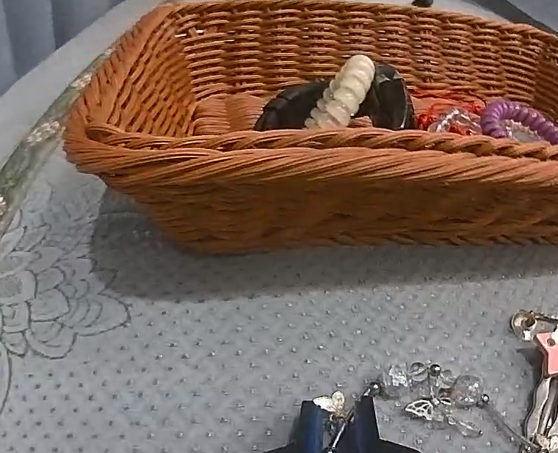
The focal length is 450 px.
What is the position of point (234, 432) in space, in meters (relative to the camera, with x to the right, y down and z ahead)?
(-0.014, 0.058, 0.119)

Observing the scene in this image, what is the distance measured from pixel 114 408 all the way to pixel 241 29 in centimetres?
22.2

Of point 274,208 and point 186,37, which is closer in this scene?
point 274,208

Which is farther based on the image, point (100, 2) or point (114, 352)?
point (100, 2)

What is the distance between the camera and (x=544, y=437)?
0.111 metres

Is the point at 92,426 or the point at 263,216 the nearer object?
the point at 92,426

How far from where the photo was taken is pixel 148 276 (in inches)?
6.58

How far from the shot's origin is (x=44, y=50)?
0.579 meters

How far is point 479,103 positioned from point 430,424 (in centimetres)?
22.0

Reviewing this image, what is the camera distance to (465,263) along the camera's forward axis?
0.172m

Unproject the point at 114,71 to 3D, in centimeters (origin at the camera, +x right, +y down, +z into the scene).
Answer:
(-6.6, -6.3, 16.4)

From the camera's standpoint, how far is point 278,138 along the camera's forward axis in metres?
0.119

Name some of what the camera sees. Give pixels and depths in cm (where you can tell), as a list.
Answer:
- wicker basket (385, 185)
- blue bedspread (194, 332): 14.7 cm

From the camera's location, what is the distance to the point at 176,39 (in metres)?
0.245

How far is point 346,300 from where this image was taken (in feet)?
0.513

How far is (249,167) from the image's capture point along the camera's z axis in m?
0.113

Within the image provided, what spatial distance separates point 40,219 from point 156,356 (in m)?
0.108

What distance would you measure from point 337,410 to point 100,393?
75mm
